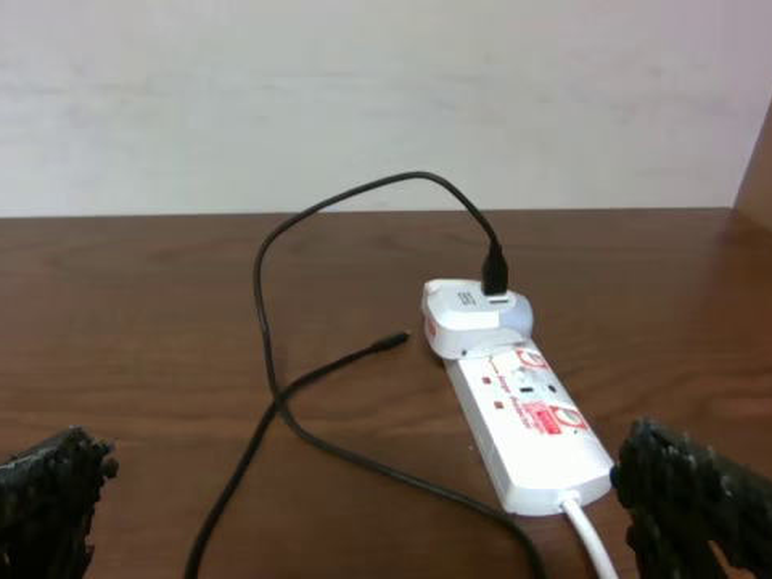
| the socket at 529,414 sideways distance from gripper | 10.5 cm to the right |
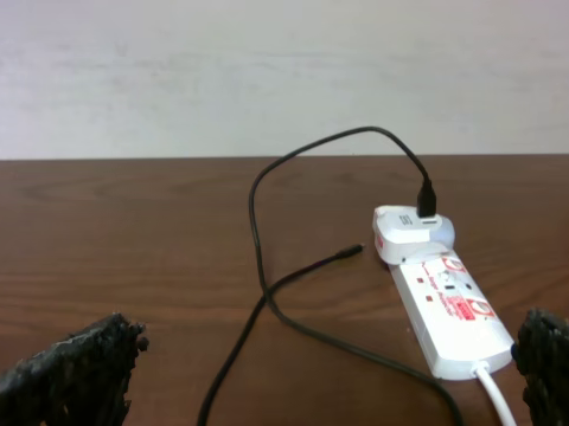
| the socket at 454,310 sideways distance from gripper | 10.5 cm to the right |
